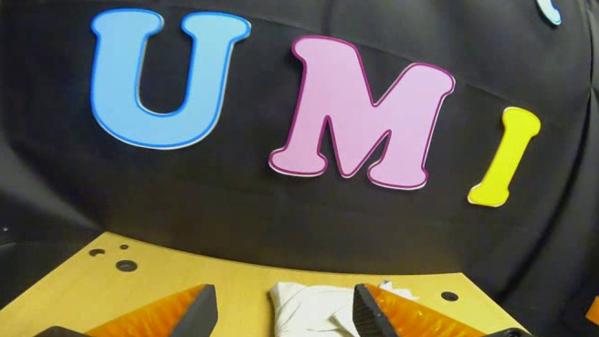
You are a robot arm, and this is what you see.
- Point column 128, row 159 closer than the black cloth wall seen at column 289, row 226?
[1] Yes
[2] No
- 1
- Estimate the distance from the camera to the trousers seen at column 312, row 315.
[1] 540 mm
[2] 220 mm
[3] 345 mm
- 1
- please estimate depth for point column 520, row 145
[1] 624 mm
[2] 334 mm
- 1
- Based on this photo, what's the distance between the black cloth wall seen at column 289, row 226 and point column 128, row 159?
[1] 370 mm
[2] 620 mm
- 1
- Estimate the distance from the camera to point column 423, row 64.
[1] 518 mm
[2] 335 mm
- 1
